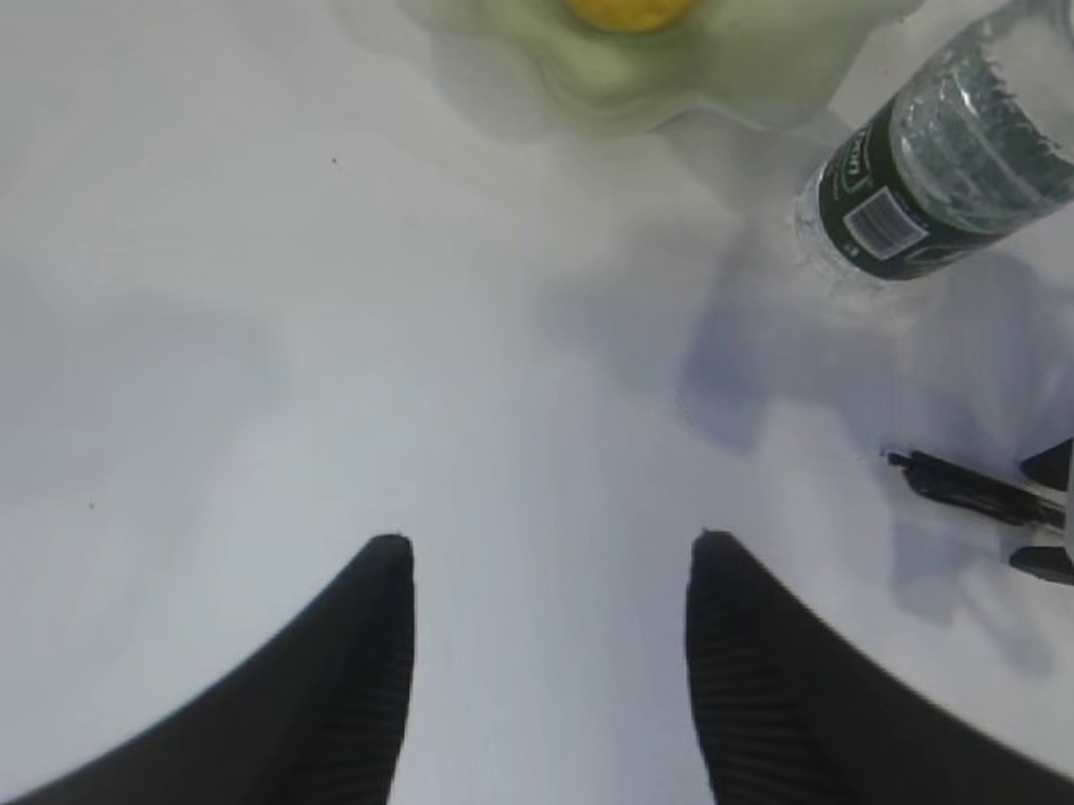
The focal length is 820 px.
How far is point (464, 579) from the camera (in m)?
0.31
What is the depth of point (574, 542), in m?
0.31
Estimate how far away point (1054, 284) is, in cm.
34.8
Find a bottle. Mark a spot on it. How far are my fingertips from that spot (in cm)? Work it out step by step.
Where the fingertips would meet: pixel (552, 592), depth ≈ 12.0 cm
Bottle: pixel (964, 160), depth ≈ 23.8 cm
Ahead = object depth - fingertip depth = 23.8 - 12.0 = 11.8 cm
Right of the fingertips ≈ 12.0 cm
Down from the fingertips ≈ -9.3 cm
Distance = √(ahead² + right² + down²) = √(11.8² + 12.0² + (-9.3)²) = 19.2 cm
